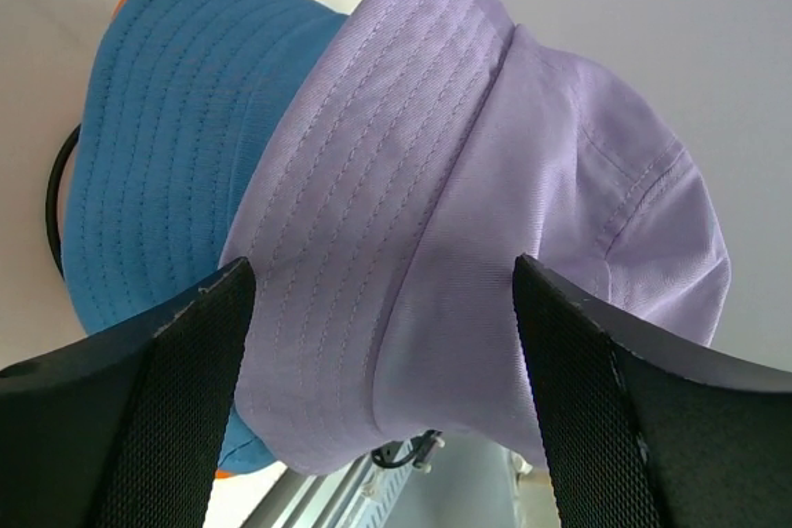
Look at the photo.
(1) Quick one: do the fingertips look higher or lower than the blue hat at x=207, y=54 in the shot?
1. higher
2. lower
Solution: 2
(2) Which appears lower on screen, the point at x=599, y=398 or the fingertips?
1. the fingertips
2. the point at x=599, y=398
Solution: 2
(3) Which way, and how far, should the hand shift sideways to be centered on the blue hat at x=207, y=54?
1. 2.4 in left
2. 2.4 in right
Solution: 1
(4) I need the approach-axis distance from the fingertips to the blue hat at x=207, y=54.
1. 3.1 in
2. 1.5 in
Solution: 1
